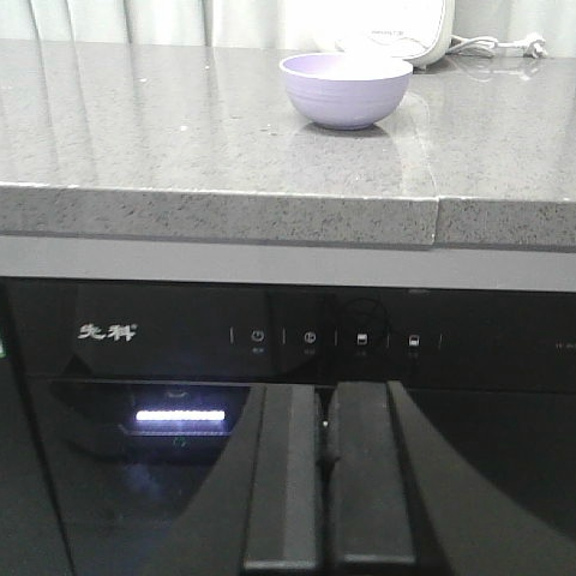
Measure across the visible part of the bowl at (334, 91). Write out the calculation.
Actual size ≈ 11.4 cm
Opposite edges: (287, 91), (405, 91)
Apparent size = 405 - 287 = 118 px
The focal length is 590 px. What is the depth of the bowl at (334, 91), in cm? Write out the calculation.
Depth = focal length × actual size / apparent size = 590 × 11.4 / 118 = 57.0 cm
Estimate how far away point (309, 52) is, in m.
1.000
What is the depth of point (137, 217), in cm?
46.9
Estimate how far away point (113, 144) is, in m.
0.549
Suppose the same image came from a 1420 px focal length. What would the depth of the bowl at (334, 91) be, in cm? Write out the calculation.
Depth = focal length × actual size / apparent size = 1420 × 11.4 / 118 = 137.2 cm
